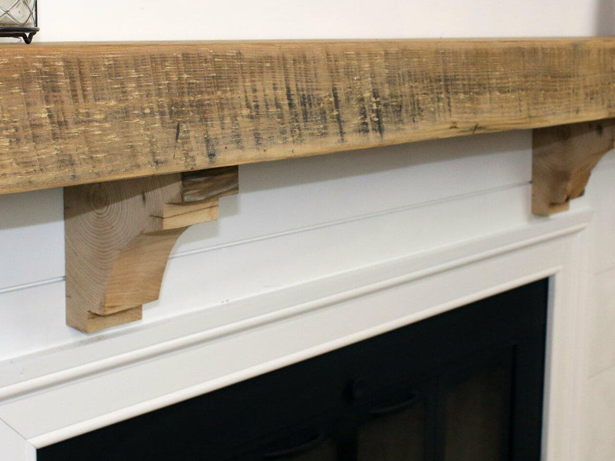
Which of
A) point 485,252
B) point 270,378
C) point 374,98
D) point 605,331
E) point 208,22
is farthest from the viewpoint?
point 605,331

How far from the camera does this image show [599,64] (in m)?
1.02

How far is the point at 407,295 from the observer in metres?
1.24

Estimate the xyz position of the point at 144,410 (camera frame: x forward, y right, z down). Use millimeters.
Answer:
(945, -184, 202)

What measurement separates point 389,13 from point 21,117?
71 cm

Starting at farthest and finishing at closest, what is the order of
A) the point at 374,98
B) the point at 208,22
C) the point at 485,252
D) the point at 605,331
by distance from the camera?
the point at 605,331, the point at 485,252, the point at 208,22, the point at 374,98

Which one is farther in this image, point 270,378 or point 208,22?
point 270,378

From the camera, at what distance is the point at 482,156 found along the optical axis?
4.35 feet

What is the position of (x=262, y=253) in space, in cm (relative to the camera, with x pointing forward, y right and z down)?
(105, -6, 3)

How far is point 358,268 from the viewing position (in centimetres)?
117

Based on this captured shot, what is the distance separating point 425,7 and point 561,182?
41 cm

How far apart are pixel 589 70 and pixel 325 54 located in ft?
1.40

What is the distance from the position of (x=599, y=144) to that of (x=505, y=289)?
276 mm

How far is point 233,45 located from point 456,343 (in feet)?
2.78

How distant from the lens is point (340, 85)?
0.74m

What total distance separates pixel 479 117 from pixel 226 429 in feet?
1.67

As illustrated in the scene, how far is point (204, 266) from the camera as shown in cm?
99

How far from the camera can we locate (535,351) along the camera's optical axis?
5.09 feet

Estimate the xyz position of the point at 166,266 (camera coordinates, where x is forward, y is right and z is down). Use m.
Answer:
(0.94, -0.16, 0.04)

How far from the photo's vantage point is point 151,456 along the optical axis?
3.29 ft

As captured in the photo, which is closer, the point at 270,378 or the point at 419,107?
the point at 419,107

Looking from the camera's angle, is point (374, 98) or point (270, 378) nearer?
point (374, 98)

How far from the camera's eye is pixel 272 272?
3.49ft
